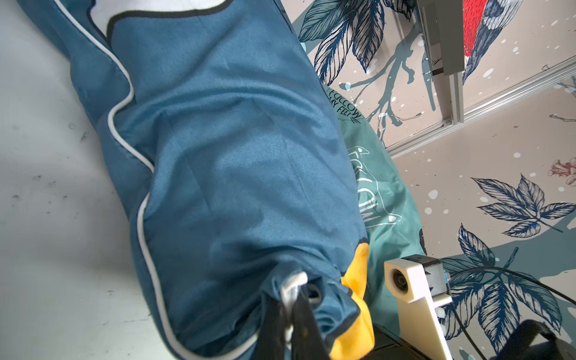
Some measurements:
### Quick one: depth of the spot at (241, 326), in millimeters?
About 93 millimeters

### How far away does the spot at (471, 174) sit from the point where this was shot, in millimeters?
About 696 millimeters

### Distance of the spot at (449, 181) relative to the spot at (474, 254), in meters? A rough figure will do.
About 0.24 meters

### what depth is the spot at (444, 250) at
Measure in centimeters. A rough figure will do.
About 68 centimeters

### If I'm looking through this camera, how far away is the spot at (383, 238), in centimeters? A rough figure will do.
About 37 centimeters

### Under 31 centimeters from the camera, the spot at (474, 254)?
No

